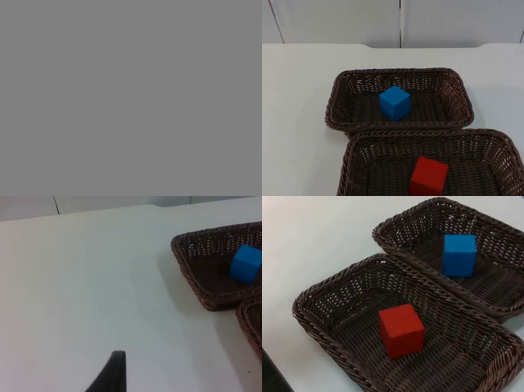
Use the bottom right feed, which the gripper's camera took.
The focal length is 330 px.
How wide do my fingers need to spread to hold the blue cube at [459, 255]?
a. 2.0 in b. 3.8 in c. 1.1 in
a
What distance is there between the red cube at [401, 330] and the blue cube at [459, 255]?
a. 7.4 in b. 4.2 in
a
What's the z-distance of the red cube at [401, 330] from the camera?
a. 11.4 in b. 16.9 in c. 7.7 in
b
